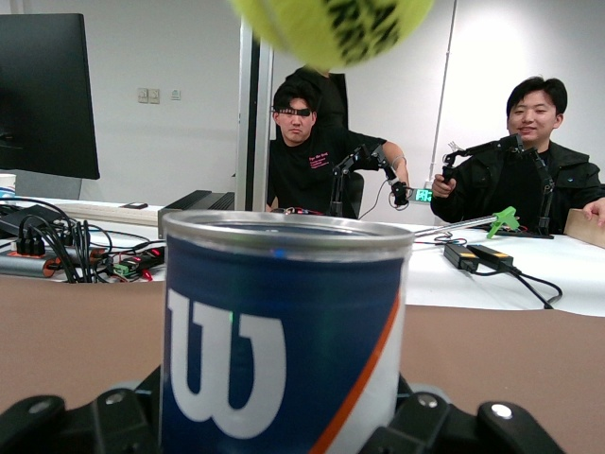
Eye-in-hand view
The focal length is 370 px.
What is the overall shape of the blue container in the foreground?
An upright cylinder
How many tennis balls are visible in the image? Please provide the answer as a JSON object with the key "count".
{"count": 1}
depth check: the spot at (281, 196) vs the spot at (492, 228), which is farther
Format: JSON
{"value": "spot at (281, 196)"}
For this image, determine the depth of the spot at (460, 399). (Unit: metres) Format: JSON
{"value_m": 0.361}
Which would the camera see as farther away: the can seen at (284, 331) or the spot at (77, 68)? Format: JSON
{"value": "spot at (77, 68)"}
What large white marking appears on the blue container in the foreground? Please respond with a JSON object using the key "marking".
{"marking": "letter W"}
